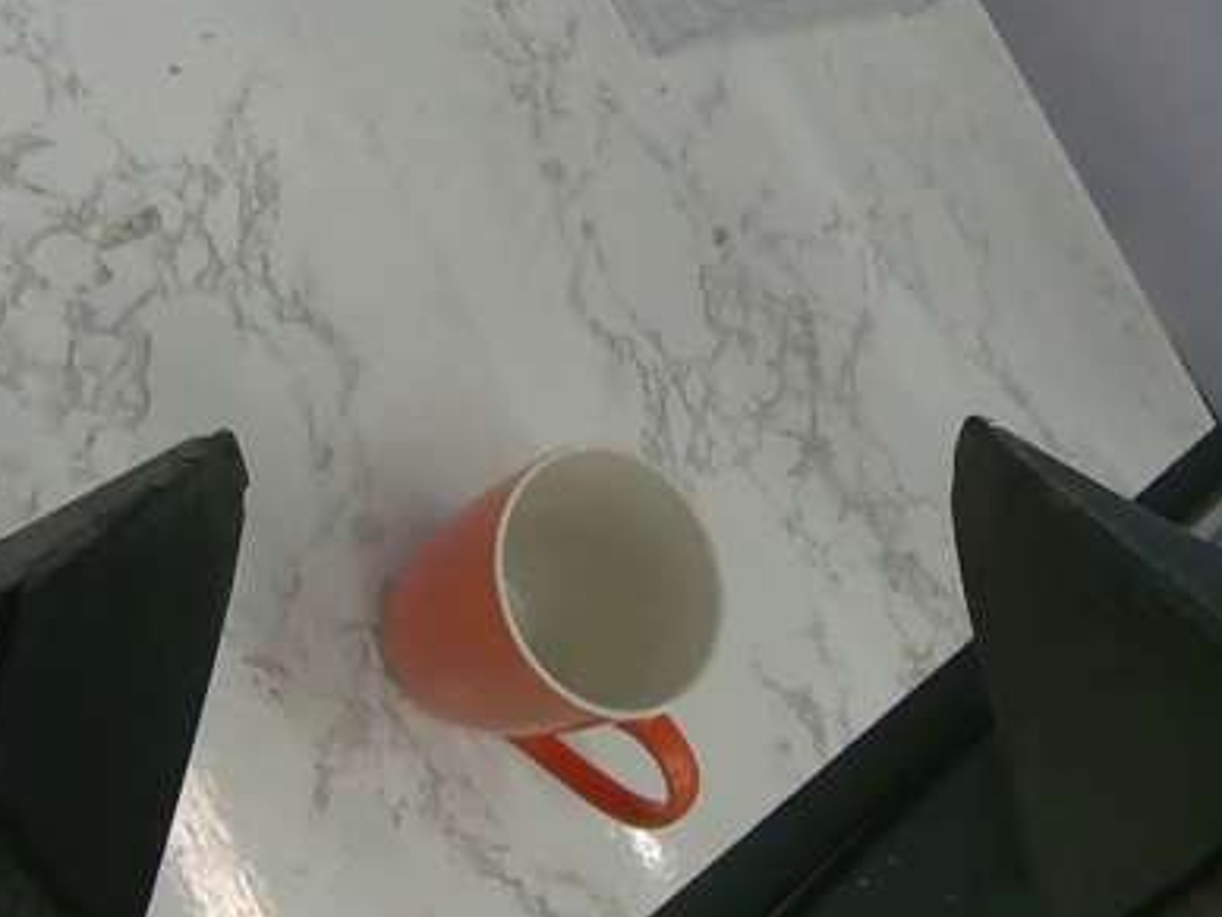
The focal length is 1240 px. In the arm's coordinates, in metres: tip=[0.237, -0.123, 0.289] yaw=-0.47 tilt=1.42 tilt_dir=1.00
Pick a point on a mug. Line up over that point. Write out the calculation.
Mug: at (555, 612)
Spot straight below the gripper: (69, 756)
Offset right in the image ≈ 0.143 m
Offset up in the image ≈ 0.055 m
Image right, in the arm's axes = (cos(yaw), sin(yaw)) = (cos(-0.47), sin(-0.47)) = (0.892, -0.453)
Image up, in the arm's axes = (-sin(yaw), cos(yaw)) = (0.453, 0.892)
Move = offset right × image right + offset up × image up = 0.143 × (0.892, -0.453) + 0.055 × (0.453, 0.892) = (0.152, -0.016) m
Target = tip + move = (0.237, -0.123) + (0.152, -0.016) = (0.389, -0.139) m
Distance to move = √(0.152² + (-0.016)²) = 0.153 m
Lined up to begin with (within 0.02 m)? 0.153 ≥ 0.02, so no
